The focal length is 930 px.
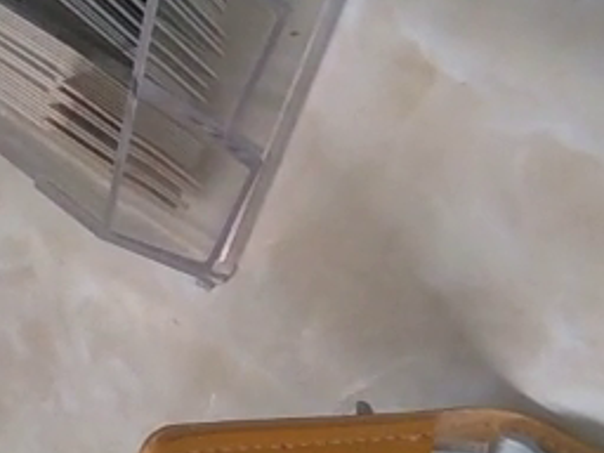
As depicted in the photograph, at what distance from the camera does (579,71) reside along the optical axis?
6.84 inches

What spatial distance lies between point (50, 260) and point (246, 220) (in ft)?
0.226

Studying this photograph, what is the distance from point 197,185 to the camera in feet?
0.722

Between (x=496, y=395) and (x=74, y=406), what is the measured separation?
0.122 metres

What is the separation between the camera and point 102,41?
0.166 m

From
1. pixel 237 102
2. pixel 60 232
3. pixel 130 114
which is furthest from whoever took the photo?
pixel 60 232

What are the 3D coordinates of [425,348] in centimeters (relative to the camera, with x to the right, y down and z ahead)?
(2.5, 2.5, 19.5)

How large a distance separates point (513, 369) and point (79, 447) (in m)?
0.129

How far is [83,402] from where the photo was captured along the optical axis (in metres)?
0.252

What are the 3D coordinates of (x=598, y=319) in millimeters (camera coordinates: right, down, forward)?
(55, 17, 176)

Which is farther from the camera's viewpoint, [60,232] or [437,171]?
[60,232]

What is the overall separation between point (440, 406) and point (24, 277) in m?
0.129

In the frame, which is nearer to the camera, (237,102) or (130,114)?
(130,114)

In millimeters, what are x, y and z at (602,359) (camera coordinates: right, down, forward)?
(55, 25, 176)

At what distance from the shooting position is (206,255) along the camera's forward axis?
22.5 cm

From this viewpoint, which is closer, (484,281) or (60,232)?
(484,281)

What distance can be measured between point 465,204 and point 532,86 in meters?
0.026

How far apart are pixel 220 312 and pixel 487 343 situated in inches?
2.64

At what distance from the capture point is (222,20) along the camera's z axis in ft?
0.598

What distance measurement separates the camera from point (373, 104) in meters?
0.197

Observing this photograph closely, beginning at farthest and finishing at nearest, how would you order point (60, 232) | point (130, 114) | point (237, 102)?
point (60, 232), point (237, 102), point (130, 114)

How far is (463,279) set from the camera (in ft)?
0.622

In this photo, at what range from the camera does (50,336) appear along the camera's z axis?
0.257 meters
